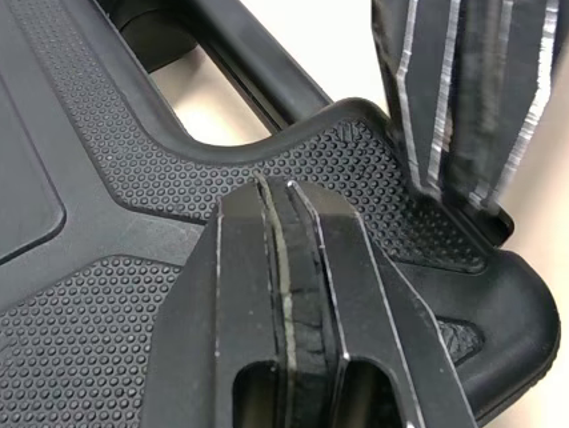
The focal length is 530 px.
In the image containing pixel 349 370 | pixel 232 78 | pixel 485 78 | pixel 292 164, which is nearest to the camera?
pixel 349 370

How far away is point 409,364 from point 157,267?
5.5cm

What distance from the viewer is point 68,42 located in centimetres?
13.2

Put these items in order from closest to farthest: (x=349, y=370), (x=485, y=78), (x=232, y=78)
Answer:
(x=349, y=370) < (x=485, y=78) < (x=232, y=78)

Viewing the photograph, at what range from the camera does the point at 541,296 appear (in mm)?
97

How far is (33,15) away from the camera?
0.137 metres

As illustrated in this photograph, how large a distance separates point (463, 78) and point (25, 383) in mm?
89

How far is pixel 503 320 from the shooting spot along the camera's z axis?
0.095 metres

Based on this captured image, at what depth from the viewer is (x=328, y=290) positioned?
0.062 m

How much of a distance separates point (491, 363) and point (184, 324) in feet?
0.187

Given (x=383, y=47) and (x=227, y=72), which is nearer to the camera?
(x=383, y=47)

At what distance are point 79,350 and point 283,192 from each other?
0.046 meters

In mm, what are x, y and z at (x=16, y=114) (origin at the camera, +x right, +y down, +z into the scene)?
(-63, -24, 121)

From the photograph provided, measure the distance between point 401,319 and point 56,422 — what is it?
6.1 cm

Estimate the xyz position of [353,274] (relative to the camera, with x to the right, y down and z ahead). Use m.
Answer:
(0.008, 0.007, 0.064)

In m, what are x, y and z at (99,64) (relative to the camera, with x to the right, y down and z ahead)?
(-0.046, -0.037, 0.128)

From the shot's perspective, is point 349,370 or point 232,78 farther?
point 232,78

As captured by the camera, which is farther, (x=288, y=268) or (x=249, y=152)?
(x=249, y=152)

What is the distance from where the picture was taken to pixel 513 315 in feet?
0.311

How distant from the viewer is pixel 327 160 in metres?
0.112

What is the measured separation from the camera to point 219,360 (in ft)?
0.176

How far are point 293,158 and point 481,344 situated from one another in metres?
0.052

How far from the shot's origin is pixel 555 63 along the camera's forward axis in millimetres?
82
